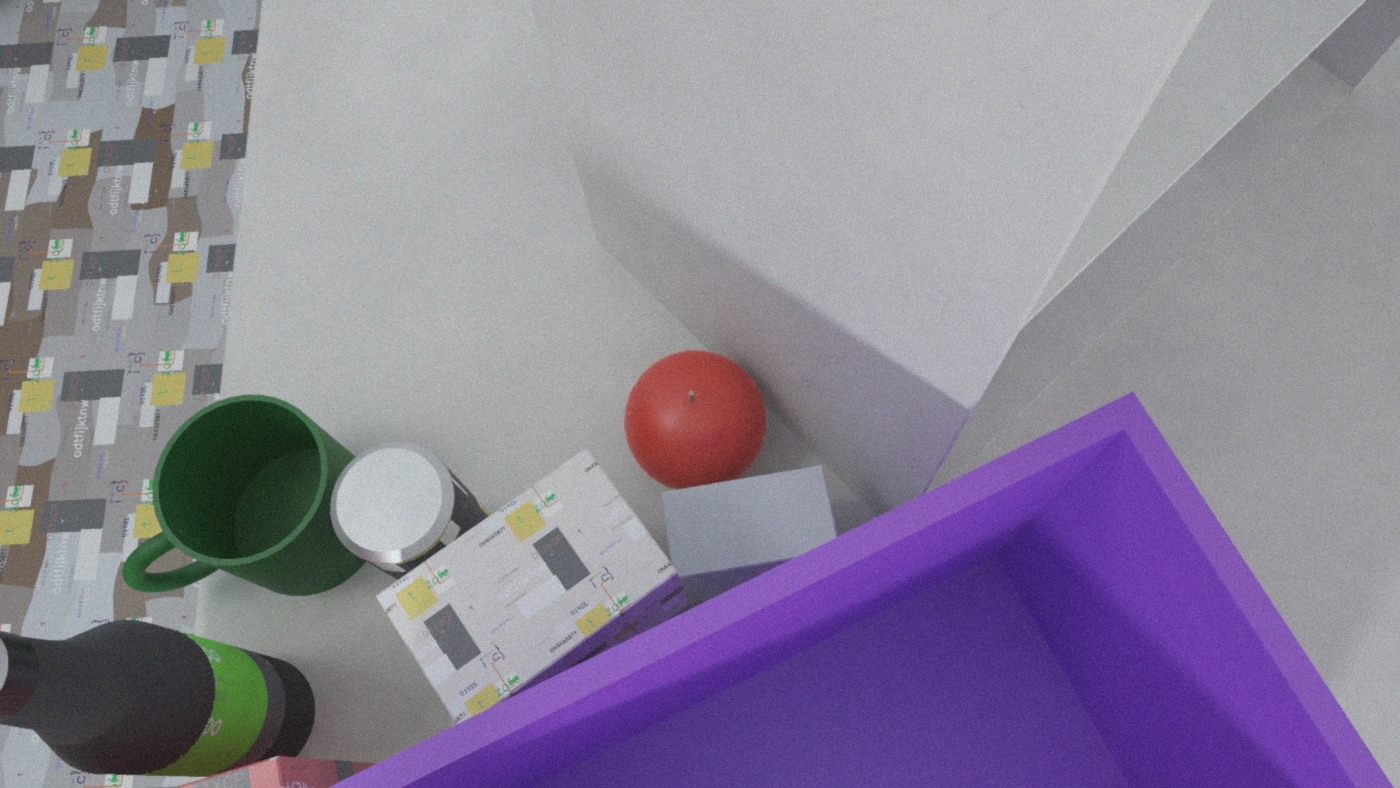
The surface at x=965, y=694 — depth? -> Roughly 0.568 metres
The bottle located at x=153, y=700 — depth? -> Roughly 0.435 metres
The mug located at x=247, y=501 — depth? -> Roughly 0.616 metres
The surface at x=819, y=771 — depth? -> Roughly 0.559 metres
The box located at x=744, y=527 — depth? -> Roughly 0.527 metres
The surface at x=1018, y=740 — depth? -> Roughly 0.560 metres
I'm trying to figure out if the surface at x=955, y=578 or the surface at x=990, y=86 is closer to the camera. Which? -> The surface at x=990, y=86
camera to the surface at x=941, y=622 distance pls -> Roughly 0.580 metres
